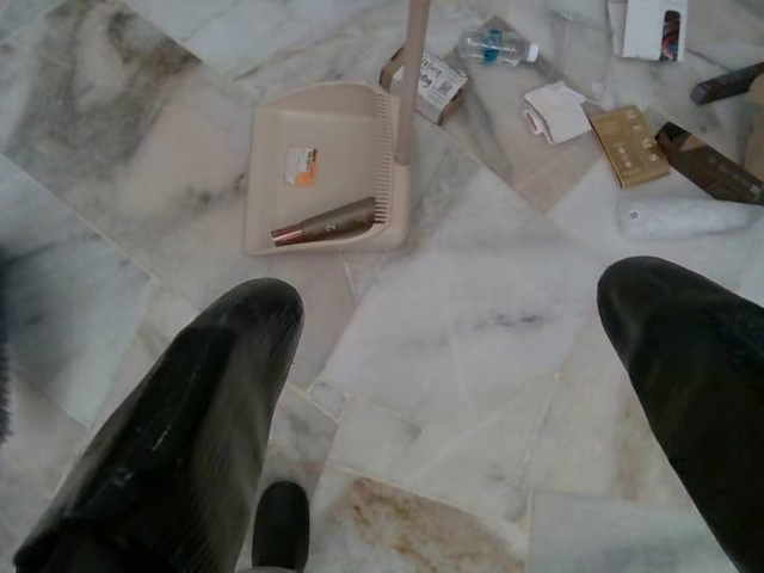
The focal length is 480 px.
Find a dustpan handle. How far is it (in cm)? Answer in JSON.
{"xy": [407, 125], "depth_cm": 63.2}
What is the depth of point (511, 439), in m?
0.725
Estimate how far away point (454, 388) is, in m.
0.733
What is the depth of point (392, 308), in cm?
75.1
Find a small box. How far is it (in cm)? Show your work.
Position in the image: (622, 130)
Edges: (613, 112), (647, 180)
Size in the image = √((647 − 613)² + (180 − 112)²) = 76 px
Actual size ≈ 14.2 cm
Distance from the camera = focal length × actual size ÷ size in the image = 480 × 14.2 ÷ 76 = 89.7 cm
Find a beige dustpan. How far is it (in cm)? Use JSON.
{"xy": [330, 148], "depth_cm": 79.9}
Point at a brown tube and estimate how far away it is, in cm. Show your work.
Position in the image: (353, 217)
Edges: (275, 244), (374, 211)
Size in the image = √((374 − 275)² + (244 − 211)²) = 104 px
Actual size ≈ 15.9 cm
Distance from the camera = focal length × actual size ÷ size in the image = 480 × 15.9 ÷ 104 = 73.4 cm
